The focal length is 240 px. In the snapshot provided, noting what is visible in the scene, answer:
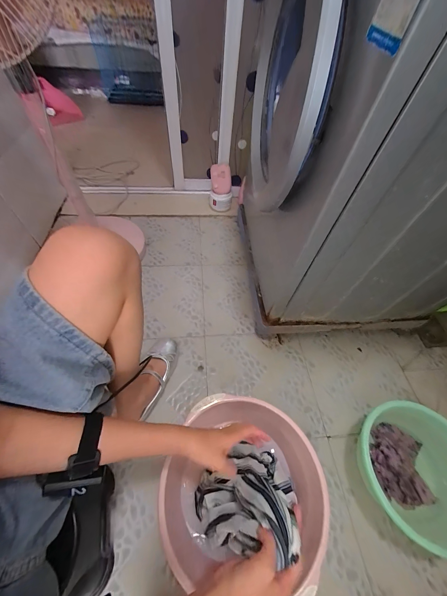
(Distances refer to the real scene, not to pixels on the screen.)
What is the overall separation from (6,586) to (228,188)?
1.163 meters

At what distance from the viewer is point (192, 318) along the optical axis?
784 mm

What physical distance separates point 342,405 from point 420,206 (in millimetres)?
536

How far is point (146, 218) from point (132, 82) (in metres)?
1.169

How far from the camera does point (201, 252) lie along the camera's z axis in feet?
3.087

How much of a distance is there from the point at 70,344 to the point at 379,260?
54.2 cm

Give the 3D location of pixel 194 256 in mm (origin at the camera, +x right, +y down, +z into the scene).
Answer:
(-116, -164, 931)

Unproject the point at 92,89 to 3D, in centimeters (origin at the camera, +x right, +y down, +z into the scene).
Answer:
(-92.0, -146.0, 164.9)

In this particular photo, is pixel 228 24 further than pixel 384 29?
Yes

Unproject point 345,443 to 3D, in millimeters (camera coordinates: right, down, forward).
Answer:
(316, 376, 608)

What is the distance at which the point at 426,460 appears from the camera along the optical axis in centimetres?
57.1

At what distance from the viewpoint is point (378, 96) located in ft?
0.818

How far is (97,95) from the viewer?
166.5 centimetres

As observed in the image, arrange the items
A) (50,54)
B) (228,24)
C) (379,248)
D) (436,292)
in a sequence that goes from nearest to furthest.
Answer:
(379,248)
(436,292)
(228,24)
(50,54)

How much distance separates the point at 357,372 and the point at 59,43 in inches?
92.90

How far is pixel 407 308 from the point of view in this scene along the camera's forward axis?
26.28 inches

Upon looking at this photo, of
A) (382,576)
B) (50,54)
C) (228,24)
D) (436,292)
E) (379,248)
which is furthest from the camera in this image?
(50,54)

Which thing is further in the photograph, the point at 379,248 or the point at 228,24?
the point at 228,24

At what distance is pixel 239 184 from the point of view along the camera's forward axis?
109.8 cm

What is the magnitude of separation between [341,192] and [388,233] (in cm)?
13.6

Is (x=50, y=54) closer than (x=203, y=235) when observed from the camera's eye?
No

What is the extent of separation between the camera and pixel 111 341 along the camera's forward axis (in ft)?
1.177

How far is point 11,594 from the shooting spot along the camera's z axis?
25.8 cm
